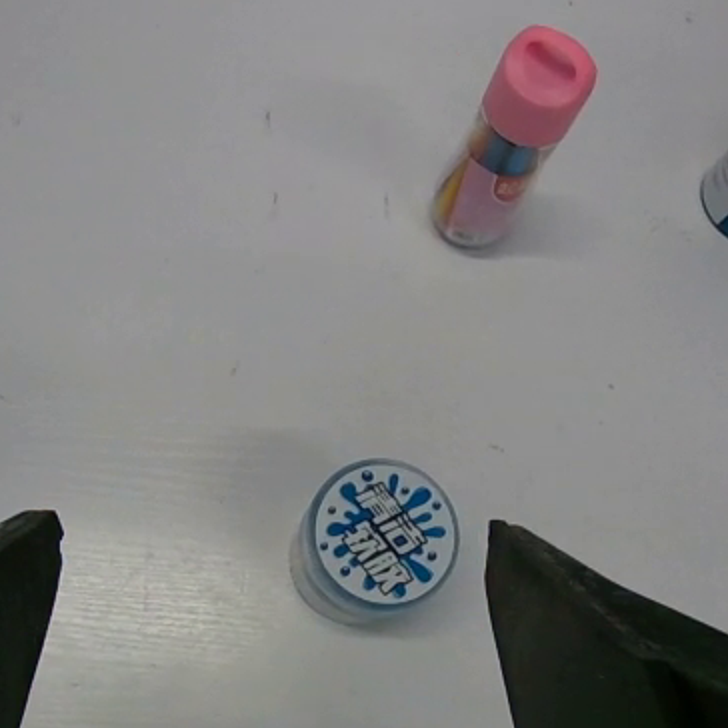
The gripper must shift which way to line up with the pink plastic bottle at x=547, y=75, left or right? I'd say right.
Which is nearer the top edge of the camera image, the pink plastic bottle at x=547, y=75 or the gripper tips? The pink plastic bottle at x=547, y=75 is closer to the top edge than the gripper tips.
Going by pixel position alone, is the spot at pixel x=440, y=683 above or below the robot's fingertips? In the photo, the spot at pixel x=440, y=683 is below the robot's fingertips.
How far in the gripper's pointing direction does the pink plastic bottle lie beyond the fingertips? The pink plastic bottle: 25.2 centimeters.
